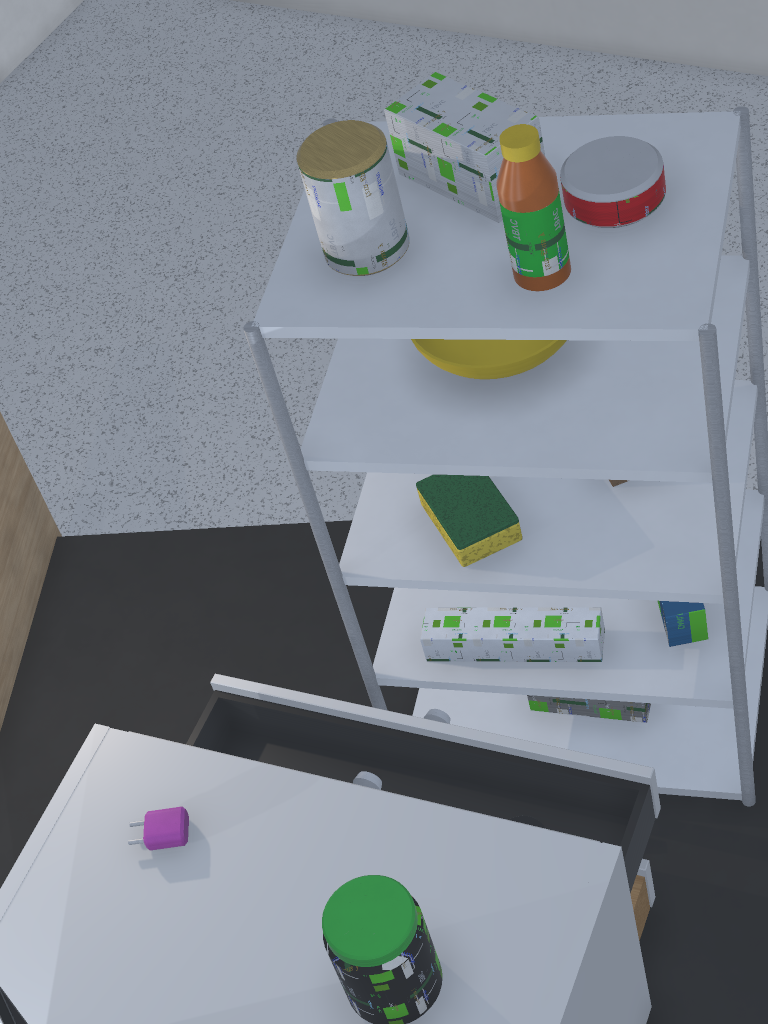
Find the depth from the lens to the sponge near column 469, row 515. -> About 1.70 metres
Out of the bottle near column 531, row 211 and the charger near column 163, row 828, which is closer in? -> The bottle
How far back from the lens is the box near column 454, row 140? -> About 1.49 metres
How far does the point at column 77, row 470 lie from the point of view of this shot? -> About 3.66 metres
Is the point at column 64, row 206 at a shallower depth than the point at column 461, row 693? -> No
